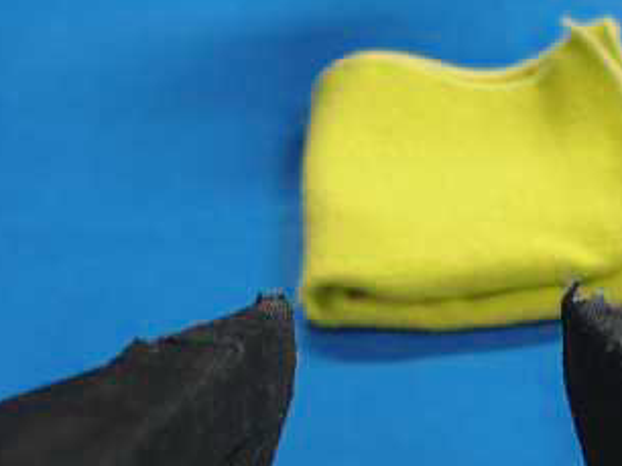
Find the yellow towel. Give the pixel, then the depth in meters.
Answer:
[492,188], 0.482 meters

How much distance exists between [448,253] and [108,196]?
6.29 inches

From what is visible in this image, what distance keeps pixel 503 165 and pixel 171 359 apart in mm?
374

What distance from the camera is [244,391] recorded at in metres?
0.142

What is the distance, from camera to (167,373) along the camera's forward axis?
12.6cm

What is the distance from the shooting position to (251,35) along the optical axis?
633mm

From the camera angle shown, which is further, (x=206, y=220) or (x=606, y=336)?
(x=206, y=220)

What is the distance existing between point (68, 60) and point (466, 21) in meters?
0.191

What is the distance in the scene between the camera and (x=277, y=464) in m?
0.414

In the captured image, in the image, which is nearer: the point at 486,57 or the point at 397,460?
the point at 397,460

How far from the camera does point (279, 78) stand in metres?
0.601

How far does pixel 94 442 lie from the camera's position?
10.6 cm

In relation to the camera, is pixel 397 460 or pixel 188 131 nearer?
pixel 397 460

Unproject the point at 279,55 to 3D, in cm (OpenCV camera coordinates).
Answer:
(-1.5, -8.3, 61.6)

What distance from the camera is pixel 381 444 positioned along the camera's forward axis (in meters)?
0.417

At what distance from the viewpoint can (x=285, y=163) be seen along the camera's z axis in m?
0.545

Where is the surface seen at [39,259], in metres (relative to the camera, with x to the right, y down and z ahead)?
(-0.105, 0.010, 0.512)

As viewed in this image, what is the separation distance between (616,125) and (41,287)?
22.6 centimetres
